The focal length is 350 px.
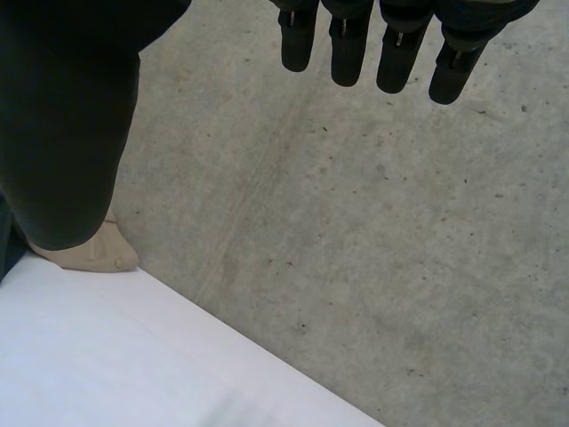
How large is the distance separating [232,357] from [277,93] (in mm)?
494

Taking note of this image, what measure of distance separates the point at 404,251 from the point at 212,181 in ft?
1.302

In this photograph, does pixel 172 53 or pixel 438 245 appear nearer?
pixel 438 245

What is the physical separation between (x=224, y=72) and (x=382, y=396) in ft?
2.272

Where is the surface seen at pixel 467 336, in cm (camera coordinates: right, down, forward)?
(31.5, 21.4, 59.0)

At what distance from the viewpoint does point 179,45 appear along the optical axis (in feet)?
2.472

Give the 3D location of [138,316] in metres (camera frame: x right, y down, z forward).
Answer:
(-0.230, 0.170, 0.560)

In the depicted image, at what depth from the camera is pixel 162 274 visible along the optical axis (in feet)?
2.412

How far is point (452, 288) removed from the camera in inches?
23.61

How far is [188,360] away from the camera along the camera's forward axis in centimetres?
50.9

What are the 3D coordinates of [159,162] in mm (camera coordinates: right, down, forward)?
(-261, -103, 750)

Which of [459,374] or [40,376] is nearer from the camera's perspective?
[40,376]

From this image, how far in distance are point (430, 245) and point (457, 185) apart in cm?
11.3

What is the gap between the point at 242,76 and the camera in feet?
2.342

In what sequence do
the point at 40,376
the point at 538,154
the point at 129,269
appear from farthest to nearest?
the point at 129,269, the point at 538,154, the point at 40,376

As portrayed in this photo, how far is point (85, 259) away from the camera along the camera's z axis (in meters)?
0.626

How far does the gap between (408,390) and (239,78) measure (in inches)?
26.32

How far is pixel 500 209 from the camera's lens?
588 millimetres

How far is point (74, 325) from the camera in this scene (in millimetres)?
461

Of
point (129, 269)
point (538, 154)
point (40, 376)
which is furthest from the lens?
point (129, 269)

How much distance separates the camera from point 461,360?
0.590 m

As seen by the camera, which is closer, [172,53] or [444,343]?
[444,343]

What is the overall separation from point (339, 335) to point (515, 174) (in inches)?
16.25
